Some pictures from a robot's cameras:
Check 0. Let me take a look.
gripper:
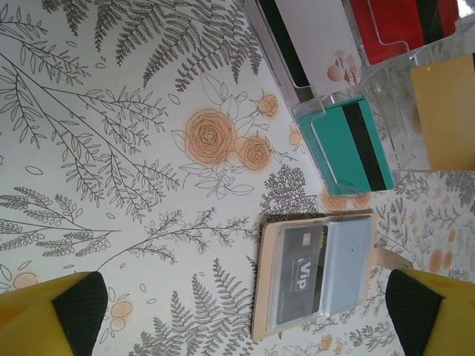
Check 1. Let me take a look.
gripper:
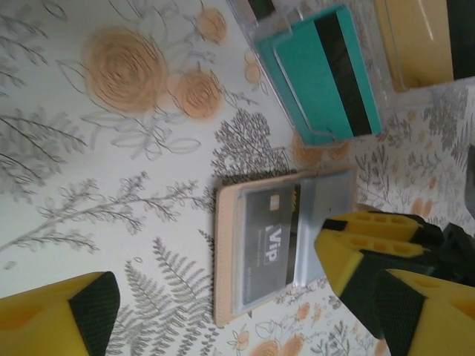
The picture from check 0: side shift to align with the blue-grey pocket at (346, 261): 11 centimetres right
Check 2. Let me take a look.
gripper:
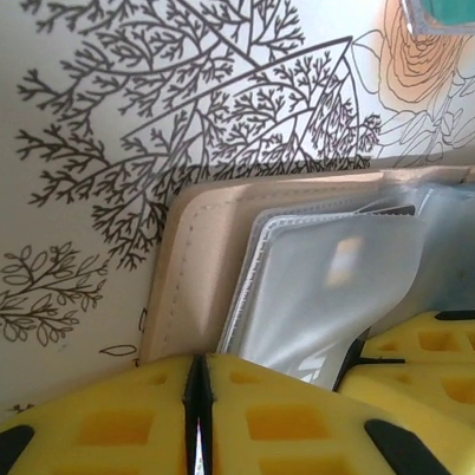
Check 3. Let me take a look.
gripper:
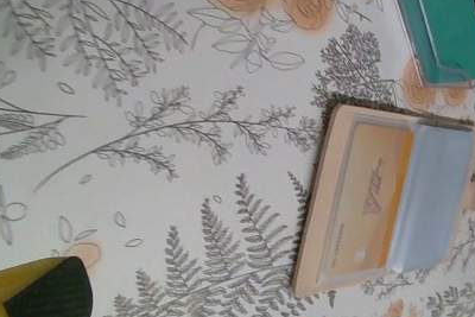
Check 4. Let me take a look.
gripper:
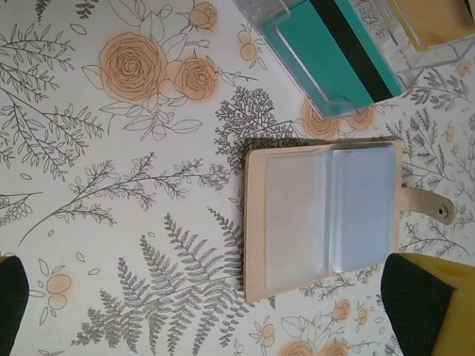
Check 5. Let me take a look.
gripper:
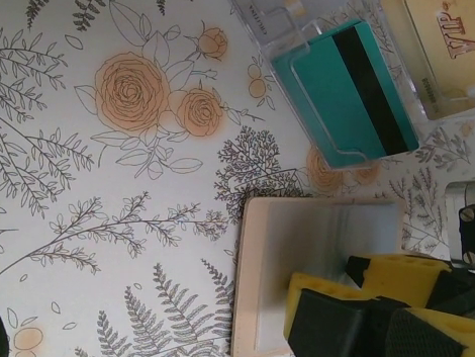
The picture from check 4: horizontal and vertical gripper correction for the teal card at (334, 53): 9 centimetres right / 2 centimetres up
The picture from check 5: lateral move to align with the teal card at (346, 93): 9 centimetres right
